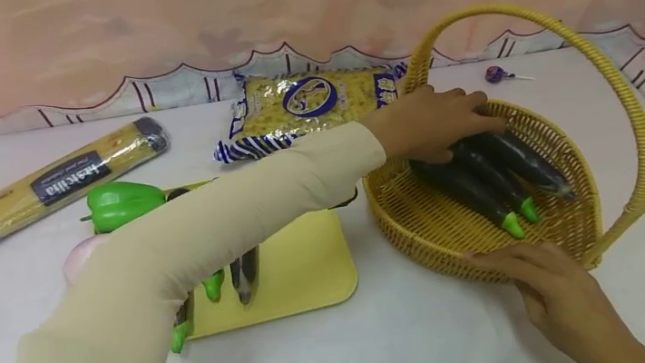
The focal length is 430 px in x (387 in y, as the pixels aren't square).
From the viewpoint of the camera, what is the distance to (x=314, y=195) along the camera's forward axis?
0.333 m

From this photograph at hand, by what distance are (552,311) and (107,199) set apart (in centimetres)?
47.5

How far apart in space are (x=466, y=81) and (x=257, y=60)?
326 mm

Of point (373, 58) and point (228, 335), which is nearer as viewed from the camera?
point (228, 335)

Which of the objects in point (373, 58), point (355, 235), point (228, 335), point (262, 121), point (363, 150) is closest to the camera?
point (363, 150)

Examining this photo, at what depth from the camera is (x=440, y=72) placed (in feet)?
2.309

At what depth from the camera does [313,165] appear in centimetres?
32.3

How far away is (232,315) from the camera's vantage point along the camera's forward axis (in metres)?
0.489

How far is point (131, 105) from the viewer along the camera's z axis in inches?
26.27

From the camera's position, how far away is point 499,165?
1.828ft

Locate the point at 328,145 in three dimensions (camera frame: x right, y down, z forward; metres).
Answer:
(0.005, -0.031, 0.332)

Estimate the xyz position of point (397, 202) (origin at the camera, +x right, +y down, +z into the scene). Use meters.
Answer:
(0.097, 0.031, 0.565)

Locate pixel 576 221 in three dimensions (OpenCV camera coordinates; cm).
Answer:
(28.4, 5.0, 49.2)

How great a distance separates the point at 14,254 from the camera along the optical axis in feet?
1.776

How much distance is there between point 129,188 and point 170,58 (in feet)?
0.739

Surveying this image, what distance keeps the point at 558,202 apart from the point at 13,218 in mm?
686

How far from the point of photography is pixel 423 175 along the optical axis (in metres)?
0.574

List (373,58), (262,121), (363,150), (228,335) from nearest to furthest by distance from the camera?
(363,150), (228,335), (262,121), (373,58)

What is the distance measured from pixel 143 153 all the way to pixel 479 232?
0.464 metres

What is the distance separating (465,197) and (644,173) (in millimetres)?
242

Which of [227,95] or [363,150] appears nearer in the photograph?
[363,150]

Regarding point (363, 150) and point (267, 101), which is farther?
point (267, 101)

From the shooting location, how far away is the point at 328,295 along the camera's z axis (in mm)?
497
